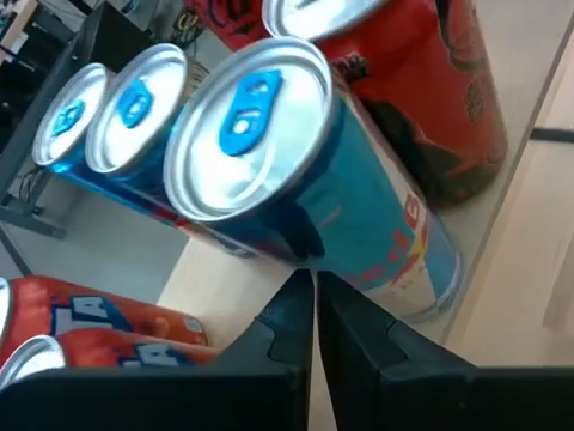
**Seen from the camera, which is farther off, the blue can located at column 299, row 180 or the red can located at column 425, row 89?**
the red can

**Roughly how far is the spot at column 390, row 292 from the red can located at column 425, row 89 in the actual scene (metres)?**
roughly 0.070m

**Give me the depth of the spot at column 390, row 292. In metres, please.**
roughly 0.141m

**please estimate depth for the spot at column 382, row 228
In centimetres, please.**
roughly 11.1cm

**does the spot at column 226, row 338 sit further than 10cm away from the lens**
yes

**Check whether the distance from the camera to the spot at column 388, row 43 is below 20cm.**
yes

